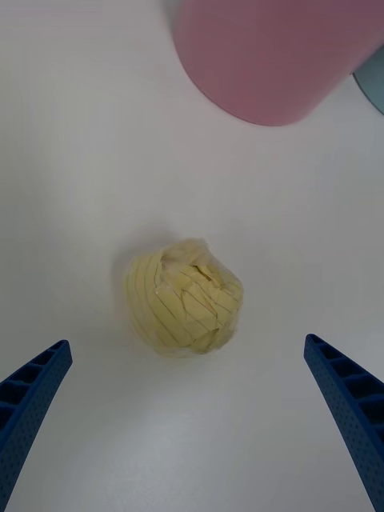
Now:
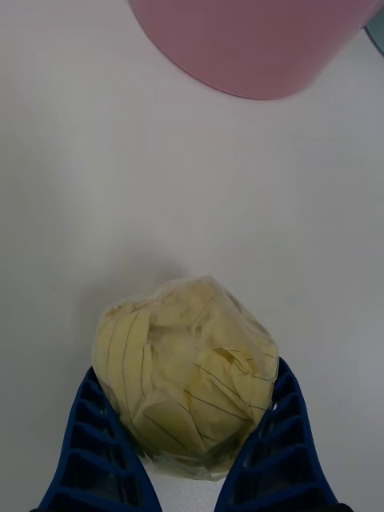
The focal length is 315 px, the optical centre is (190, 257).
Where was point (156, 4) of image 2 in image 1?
[197, 56]
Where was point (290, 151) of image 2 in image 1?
[286, 165]
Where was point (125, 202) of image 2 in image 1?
[166, 192]
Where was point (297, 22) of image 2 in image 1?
[293, 78]
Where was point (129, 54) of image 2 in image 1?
[173, 87]
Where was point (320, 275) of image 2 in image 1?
[301, 256]
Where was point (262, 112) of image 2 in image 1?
[267, 135]
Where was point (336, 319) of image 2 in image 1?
[310, 288]
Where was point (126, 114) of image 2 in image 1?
[169, 130]
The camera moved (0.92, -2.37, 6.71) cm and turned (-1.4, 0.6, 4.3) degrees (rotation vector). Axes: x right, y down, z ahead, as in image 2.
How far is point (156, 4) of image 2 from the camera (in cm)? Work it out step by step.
Same point in image 1: (197, 56)
Lens distortion: small
Corrected for the turn = (197, 56) rotated by (1.4, -0.6, -4.3) degrees = (178, 45)
Disparity in y = 45 - 4 = 41 px
Pixels from centre = 45 - 257 = -212 px
Depth = (focal length · move down - pixels from centre · move ahead) / disparity = (315 · (-2.37) - (-212) · 6.71) / 41 = (-746.55 - (-1422.52)) / 41 = 675.97 / 41 = 16.5 cm
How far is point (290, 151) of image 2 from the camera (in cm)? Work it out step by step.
Same point in image 1: (286, 165)
Lens distortion: small
Corrected for the turn = (286, 165) rotated by (1.4, -0.6, -4.3) degrees = (276, 150)
Disparity in x = 276 - 290 = -14 px
Pixels from centre = 276 - 190 = 86 px
Depth = (focal length · move right - pixels from centre · move ahead) / disparity = (315 · 0.92 - 86 · 6.71) / (-14) = (289.8 - 577.06) / (-14) = -287.26 / (-14) = 20.5 cm
